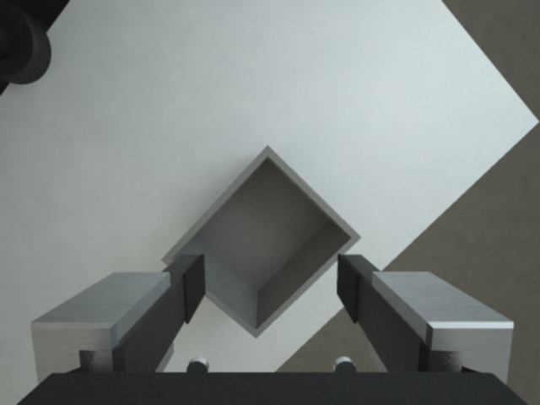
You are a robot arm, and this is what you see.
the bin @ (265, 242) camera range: 33 cm
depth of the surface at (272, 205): 32 cm
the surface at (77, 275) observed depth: 34 cm
